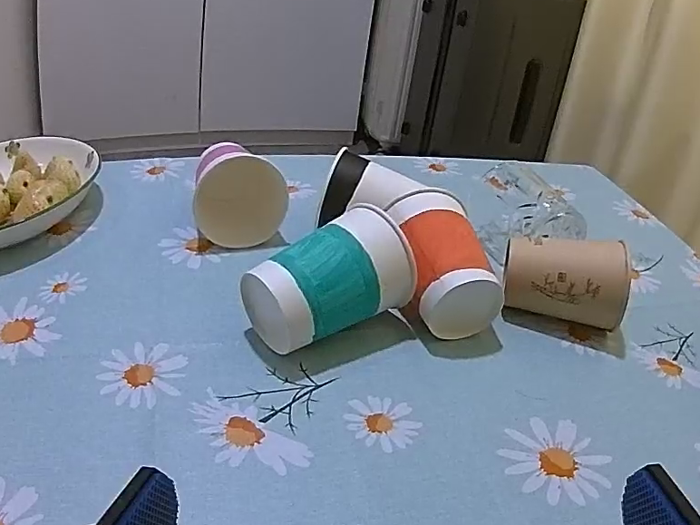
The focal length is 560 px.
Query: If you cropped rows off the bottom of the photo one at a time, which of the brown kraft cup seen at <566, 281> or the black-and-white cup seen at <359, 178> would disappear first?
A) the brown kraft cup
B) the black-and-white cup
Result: A)
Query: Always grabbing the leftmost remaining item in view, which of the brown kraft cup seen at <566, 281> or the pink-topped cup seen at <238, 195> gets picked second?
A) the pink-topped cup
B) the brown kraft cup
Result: B)
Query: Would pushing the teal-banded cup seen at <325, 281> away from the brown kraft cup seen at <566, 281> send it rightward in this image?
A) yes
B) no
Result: B)
